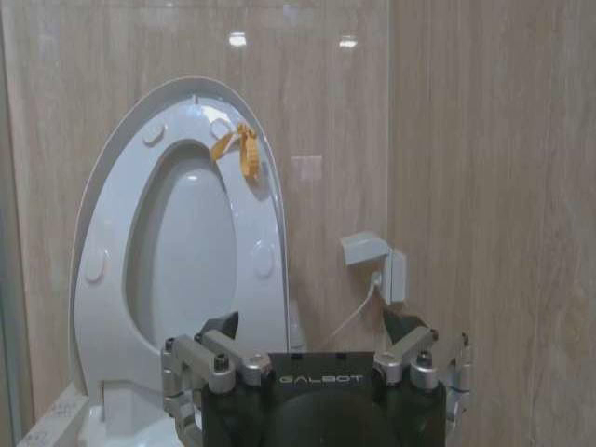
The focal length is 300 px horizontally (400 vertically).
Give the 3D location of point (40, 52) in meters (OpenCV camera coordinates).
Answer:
(-0.721, -0.363, 0.832)

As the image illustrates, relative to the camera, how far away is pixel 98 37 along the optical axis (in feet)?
2.733

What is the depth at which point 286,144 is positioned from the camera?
0.872m

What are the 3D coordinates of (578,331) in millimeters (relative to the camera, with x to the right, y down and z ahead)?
(291, 82, 309)

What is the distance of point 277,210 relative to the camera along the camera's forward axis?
21.52 inches

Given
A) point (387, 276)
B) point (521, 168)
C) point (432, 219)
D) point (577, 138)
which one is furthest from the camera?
point (387, 276)

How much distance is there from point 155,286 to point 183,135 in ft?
0.751

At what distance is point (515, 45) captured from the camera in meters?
0.399

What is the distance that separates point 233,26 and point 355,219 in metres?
0.539

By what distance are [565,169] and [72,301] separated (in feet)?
2.411

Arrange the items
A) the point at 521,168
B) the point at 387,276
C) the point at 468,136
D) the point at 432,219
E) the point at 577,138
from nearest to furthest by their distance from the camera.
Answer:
the point at 577,138, the point at 521,168, the point at 468,136, the point at 432,219, the point at 387,276

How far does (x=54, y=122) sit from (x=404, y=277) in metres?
1.017

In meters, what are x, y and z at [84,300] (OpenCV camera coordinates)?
(-0.378, 0.097, 0.522)

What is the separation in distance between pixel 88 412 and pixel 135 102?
0.600m

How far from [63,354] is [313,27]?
3.344 feet

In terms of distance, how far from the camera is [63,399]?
1.963 ft

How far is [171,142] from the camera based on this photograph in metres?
0.577

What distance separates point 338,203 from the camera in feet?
2.925

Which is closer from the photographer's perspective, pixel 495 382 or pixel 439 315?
pixel 495 382

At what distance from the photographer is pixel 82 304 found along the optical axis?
52.2 cm

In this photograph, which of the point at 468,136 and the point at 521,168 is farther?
the point at 468,136

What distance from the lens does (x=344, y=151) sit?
0.880 meters

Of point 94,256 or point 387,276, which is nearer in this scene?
point 94,256
